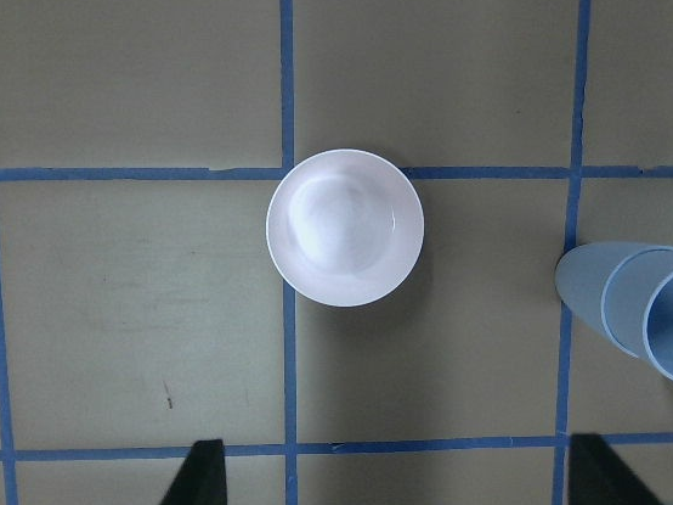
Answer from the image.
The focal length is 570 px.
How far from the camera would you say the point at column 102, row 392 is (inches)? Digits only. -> 19.4
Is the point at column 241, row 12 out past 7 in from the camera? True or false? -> True.
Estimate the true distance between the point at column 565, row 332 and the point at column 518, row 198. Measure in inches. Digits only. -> 5.0
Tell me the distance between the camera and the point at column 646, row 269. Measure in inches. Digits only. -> 13.5
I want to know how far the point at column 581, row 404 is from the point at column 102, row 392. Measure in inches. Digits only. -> 16.5
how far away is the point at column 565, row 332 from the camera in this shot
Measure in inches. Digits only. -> 19.4
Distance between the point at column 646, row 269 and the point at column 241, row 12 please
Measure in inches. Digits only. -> 13.4
